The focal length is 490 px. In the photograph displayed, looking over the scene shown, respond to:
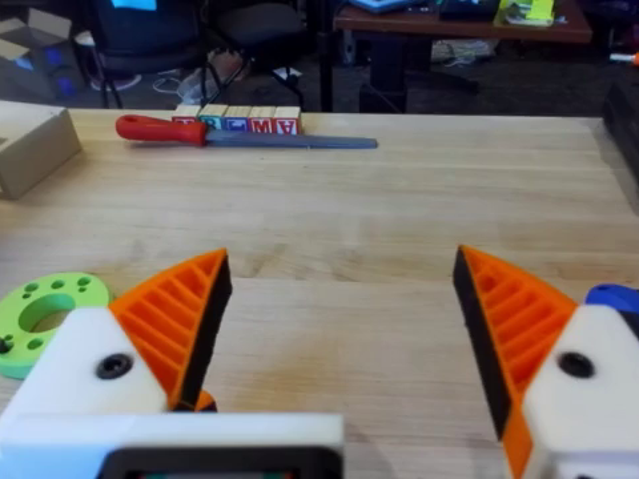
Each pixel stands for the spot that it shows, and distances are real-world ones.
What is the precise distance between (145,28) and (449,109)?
4.916 feet

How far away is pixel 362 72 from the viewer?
3.006 metres

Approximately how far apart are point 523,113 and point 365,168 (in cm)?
224.3

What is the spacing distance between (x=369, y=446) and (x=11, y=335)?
25.7 centimetres

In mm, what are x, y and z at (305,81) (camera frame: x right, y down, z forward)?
(-83, -948, 2911)

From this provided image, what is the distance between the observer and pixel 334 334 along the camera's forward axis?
36.2 centimetres

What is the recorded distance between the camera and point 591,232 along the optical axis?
44.4 centimetres

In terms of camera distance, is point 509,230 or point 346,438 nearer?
point 346,438

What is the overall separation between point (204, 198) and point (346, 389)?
26.2 cm

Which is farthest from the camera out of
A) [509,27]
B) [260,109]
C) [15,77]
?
[15,77]

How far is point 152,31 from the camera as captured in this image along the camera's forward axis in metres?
2.038

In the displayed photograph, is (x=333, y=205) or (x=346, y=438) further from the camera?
(x=333, y=205)

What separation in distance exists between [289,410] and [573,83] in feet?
9.880

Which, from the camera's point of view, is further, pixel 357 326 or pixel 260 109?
pixel 260 109

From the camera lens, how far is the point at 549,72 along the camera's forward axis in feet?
9.427

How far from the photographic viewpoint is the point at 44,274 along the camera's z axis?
1.380ft

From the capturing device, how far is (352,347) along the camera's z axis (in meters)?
0.352

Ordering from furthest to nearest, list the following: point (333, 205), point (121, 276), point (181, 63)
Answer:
point (181, 63)
point (333, 205)
point (121, 276)

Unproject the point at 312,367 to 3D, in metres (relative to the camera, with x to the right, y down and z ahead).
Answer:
(-0.005, 0.089, 0.340)

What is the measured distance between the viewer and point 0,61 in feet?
11.141

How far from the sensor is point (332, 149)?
572 millimetres

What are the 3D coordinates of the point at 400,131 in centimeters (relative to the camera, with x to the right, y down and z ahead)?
(10.0, -13.6, 60.3)

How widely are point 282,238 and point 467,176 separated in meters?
0.218
